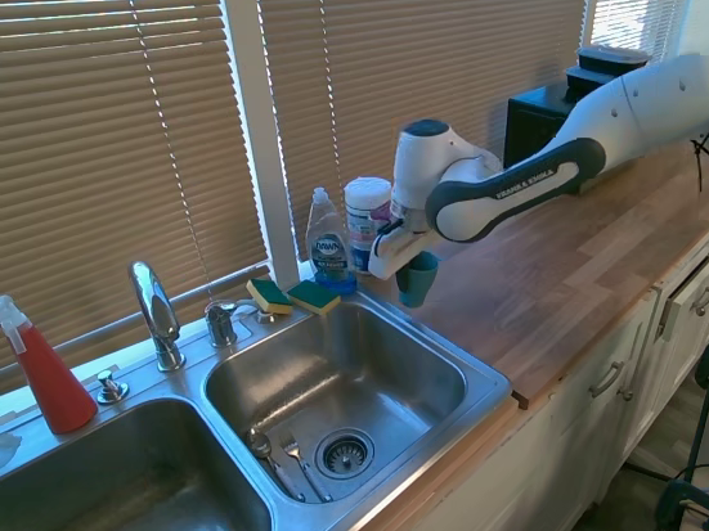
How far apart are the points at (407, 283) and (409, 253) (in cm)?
9.2
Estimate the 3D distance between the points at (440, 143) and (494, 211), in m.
0.143
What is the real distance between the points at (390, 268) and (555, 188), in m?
0.320
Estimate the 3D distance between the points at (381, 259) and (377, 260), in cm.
0.9
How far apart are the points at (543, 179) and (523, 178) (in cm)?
2.7
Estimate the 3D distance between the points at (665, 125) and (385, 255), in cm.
45.1
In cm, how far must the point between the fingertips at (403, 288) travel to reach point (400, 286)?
1.5
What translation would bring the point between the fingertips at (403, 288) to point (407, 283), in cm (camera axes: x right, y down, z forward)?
0.8, -1.2, -2.5
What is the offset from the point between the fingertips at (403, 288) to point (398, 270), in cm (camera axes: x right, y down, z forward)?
-0.9, -3.8, -4.1
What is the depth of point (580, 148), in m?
0.670
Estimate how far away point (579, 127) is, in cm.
68.2
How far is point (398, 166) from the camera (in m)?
0.828
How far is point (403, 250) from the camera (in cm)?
89.8
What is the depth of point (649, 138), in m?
0.672
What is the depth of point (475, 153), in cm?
80.9
